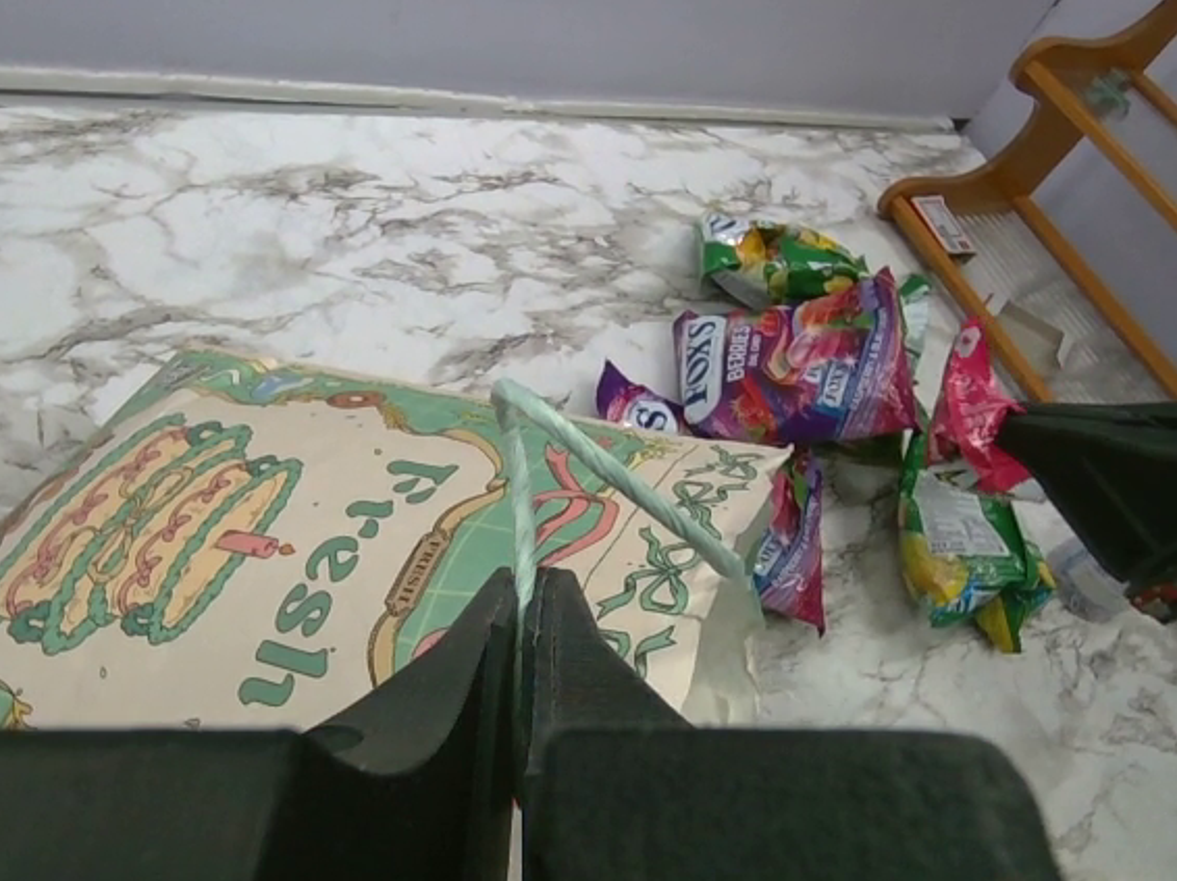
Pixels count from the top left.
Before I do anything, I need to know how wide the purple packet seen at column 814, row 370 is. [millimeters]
The purple packet seen at column 814, row 370: about 130 millimeters.
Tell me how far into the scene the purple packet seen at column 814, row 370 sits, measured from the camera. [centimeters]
47.4 centimeters from the camera.
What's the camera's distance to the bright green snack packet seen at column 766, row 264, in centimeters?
Around 56.9 centimeters.
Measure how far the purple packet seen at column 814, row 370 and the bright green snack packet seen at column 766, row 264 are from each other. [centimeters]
12.9 centimeters
